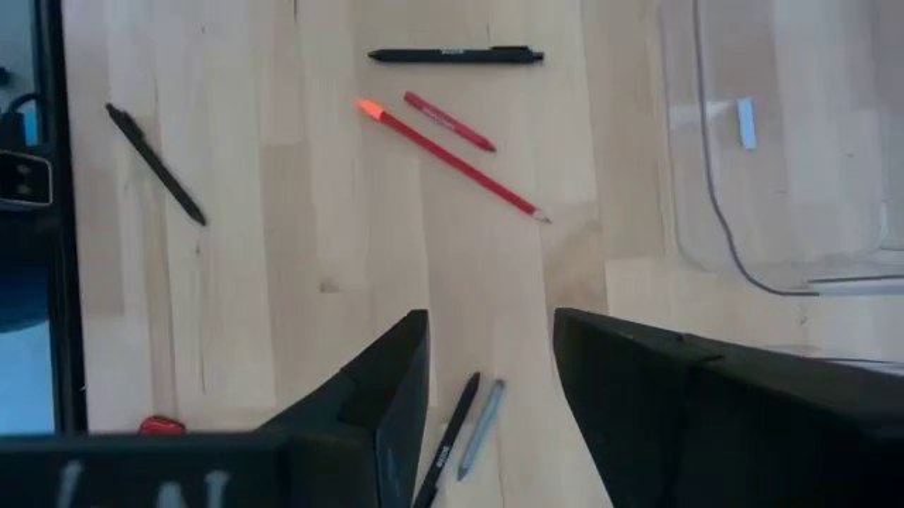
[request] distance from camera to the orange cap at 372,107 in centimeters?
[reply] 38.3 cm
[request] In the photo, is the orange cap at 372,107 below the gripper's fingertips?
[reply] No
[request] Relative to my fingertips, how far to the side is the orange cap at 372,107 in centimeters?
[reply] Left 7.7 cm
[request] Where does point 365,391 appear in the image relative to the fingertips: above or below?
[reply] Below
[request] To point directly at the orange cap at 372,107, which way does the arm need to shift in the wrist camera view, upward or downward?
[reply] Up
